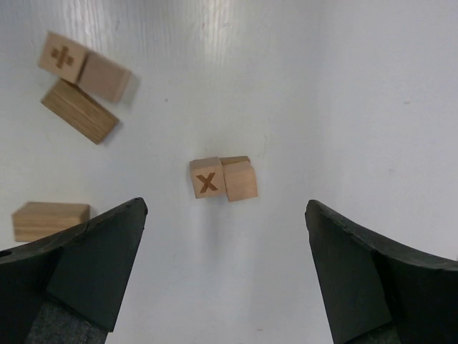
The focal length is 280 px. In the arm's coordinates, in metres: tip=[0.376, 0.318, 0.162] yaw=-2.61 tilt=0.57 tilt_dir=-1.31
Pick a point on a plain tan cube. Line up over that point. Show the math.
Plain tan cube: pixel (240, 182)
Where the gripper would land: (206, 140)
Gap right in the picture ≈ 0.028 m
Gap up in the picture ≈ -0.031 m
Picture right, in the arm's axes = (cos(yaw), sin(yaw)) = (cos(-2.61), sin(-2.61)) = (-0.862, -0.507)
Picture up, in the arm's axes = (-sin(yaw), cos(yaw)) = (0.507, -0.862)
Move = gap right · picture right + gap up · picture up = 0.028 · (-0.862, -0.507) + (-0.031) · (0.507, -0.862) = (-0.040, 0.013) m
Goal = tip + move = (0.376, 0.318) + (-0.040, 0.013) = (0.336, 0.331) m
Length of the move = √((-0.040)² + 0.013²) = 0.042 m
Lined up before the move (within 0.02 m)? 0.042 ≥ 0.02, so no
